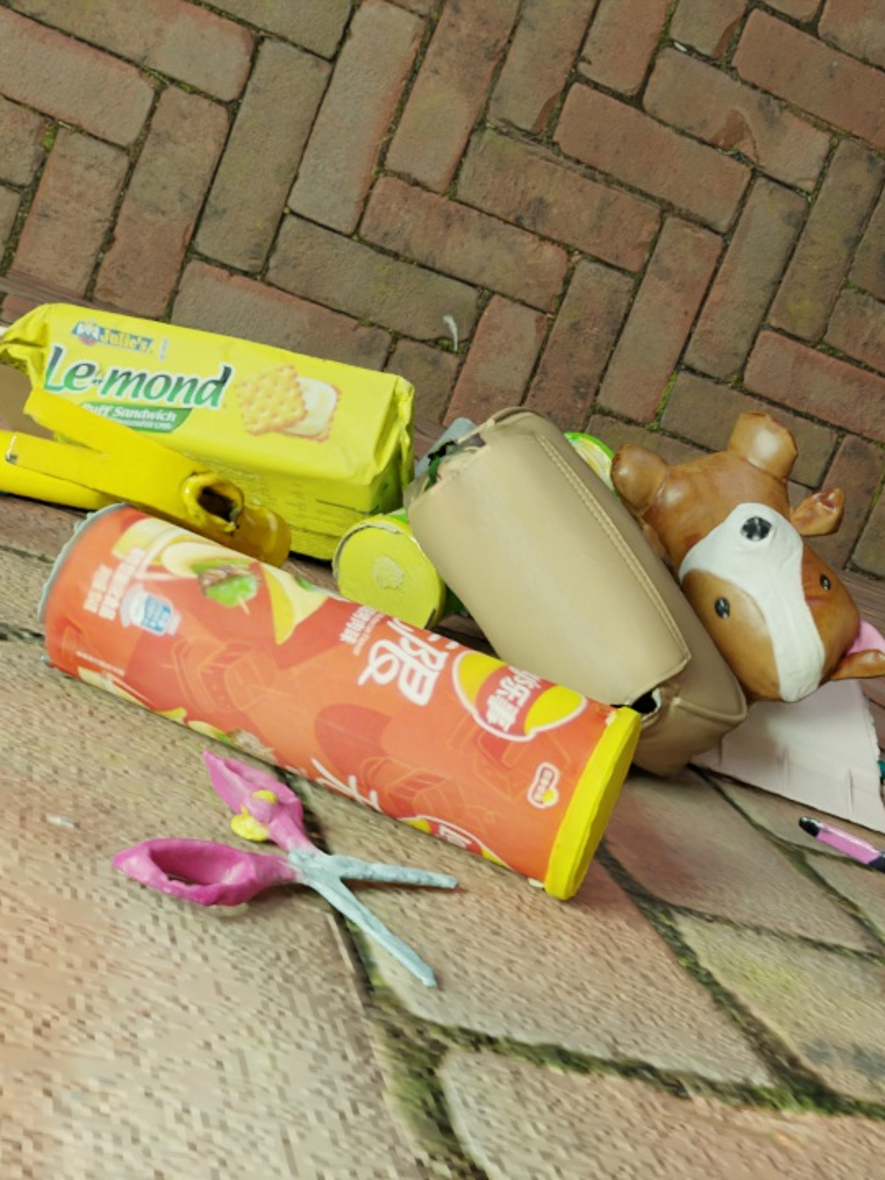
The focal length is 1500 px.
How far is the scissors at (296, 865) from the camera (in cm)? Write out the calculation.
Edges: (115, 858), (434, 972)
Real size across the line of sight ≈ 10.3 cm
Apparent size = √((434 − 115)² + (972 − 858)²) = 339 px
Distance = focal length × real size ÷ apparent size = 1500 × 10.3 ÷ 339 = 45.6 cm
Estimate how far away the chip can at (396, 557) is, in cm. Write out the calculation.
Edges: (336, 585), (611, 465)
Real size across the line of sight ≈ 18.0 cm
Apparent size = √((611 − 336)² + (585 − 465)²) = 300 px
Distance = focal length × real size ÷ apparent size = 1500 × 18.0 ÷ 300 = 90.0 cm
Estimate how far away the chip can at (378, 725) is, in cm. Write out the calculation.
Edges: (48, 581), (613, 812)
Real size across the line of sight ≈ 22.4 cm
Apparent size = √((613 − 48)² + (812 − 581)²) = 610 px
Distance = focal length × real size ÷ apparent size = 1500 × 22.4 ÷ 610 = 55.1 cm
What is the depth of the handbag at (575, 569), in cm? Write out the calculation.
Edges: (447, 431), (687, 764)
Real size across the line of sight ≈ 20.8 cm
Apparent size = √((687 − 447)² + (764 − 431)²) = 410 px
Distance = focal length × real size ÷ apparent size = 1500 × 20.8 ÷ 410 = 76.1 cm
